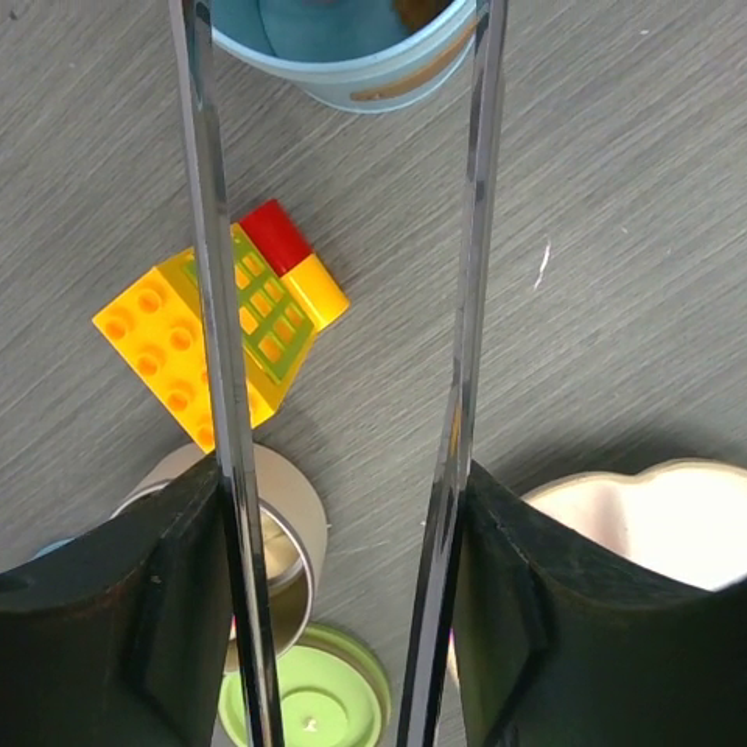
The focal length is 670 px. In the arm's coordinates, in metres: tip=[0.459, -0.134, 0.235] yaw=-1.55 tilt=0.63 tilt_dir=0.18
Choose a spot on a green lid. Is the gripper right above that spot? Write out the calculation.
Green lid: pixel (330, 673)
Where the gripper would land: (394, 309)
Gap right in the image ≈ -0.037 m
Gap up in the image ≈ -0.229 m
Image right, in the arm's axes = (cos(yaw), sin(yaw)) = (cos(-1.55), sin(-1.55)) = (0.021, -1.000)
Image up, in the arm's axes = (-sin(yaw), cos(yaw)) = (1.000, 0.021)
Move = gap right × image right + gap up × image up = -0.037 × (0.021, -1.000) + (-0.229) × (1.000, 0.021) = (-0.230, 0.032) m
Target = tip + move = (0.459, -0.134) + (-0.230, 0.032) = (0.229, -0.102) m
Length of the move = √((-0.230)² + 0.032²) = 0.232 m
Lined up (within 0.02 m)? 0.232 ≥ 0.02, so no
